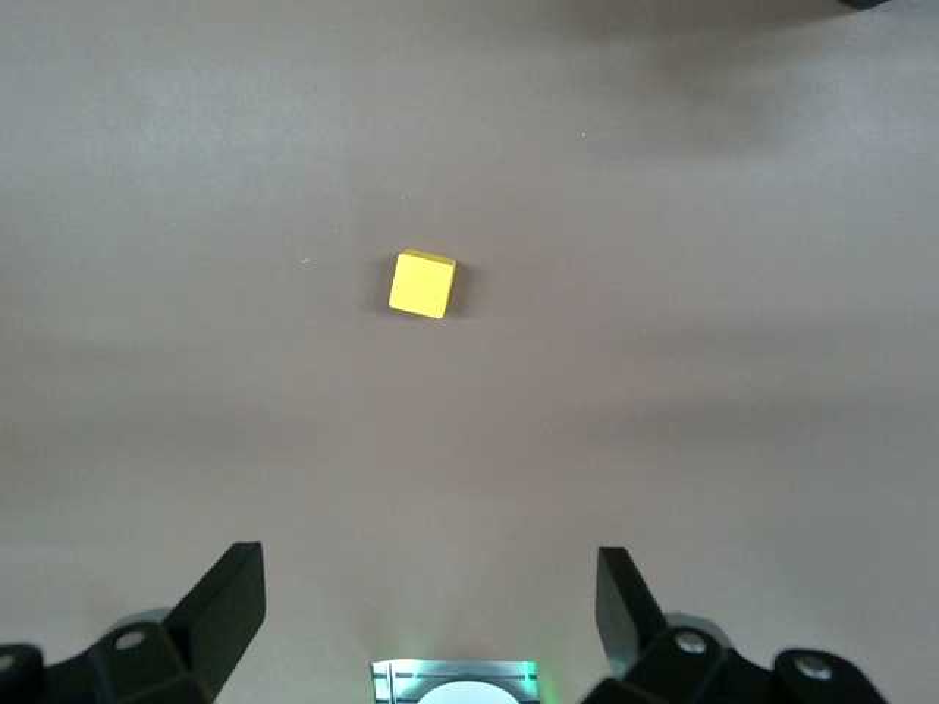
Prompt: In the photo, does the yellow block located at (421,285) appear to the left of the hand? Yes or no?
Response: Yes.

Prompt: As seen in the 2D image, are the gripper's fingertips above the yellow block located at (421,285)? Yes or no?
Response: No.

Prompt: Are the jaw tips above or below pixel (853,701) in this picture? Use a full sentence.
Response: In the picture, the jaw tips are above pixel (853,701).

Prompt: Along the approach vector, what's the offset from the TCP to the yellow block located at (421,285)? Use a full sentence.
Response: Depth-wise, along the approach, the yellow block located at (421,285) lies in front of the fingers by 0.356 m.

